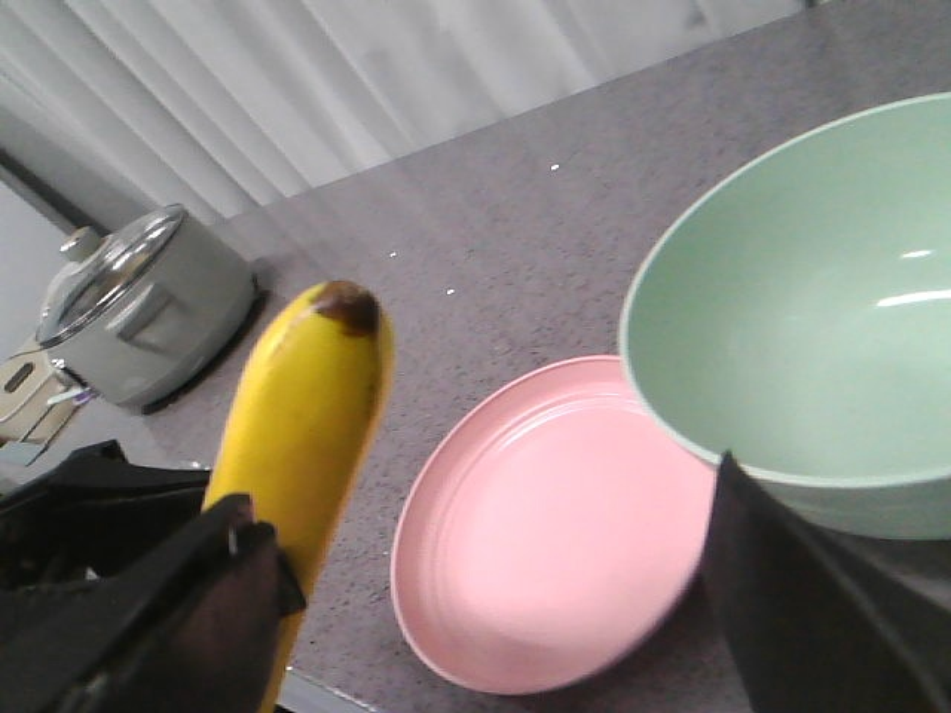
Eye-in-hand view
- Is the banana within 3cm of the gripper's fingertips by straight-line distance?
- No
- In a straight line, is the pink plate at [553, 528] more than 20cm from where the gripper's fingertips are?
- Yes
- Pretend the robot grabs the banana and brings it to the green bowl at [788, 318]. Does the gripper carry it left or right in the frame?
- Right
